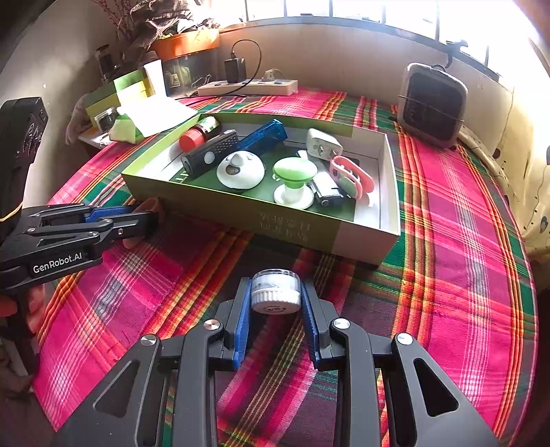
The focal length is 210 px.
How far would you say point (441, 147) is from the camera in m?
0.26

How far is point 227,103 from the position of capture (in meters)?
0.38

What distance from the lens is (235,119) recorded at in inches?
9.54

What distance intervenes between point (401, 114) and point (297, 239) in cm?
31.4

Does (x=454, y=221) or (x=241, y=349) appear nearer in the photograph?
(x=241, y=349)

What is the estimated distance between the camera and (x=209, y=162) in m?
0.20

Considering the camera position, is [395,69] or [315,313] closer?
[315,313]

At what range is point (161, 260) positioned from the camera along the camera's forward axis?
14.7 cm

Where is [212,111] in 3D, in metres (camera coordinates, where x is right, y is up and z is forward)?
(-0.120, 0.235, 0.355)

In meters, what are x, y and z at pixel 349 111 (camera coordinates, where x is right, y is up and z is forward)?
(0.142, 0.223, 0.332)

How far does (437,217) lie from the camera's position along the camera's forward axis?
0.528ft

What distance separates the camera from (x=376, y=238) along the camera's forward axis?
4.57 inches

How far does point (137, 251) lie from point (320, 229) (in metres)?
0.15

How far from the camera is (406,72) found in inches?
8.68

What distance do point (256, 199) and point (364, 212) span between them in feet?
0.31

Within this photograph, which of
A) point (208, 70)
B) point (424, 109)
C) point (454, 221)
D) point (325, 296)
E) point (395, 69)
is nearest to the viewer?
point (325, 296)

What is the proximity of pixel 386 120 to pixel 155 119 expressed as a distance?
423mm
